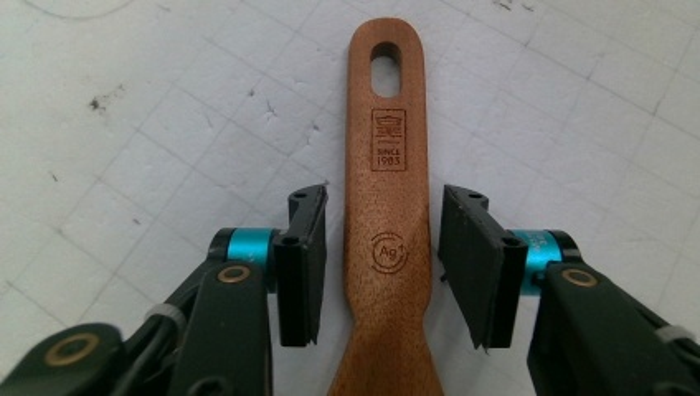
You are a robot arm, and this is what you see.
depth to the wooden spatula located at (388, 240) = 10.3 cm
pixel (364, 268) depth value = 10.1 cm
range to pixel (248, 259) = 7.3 cm
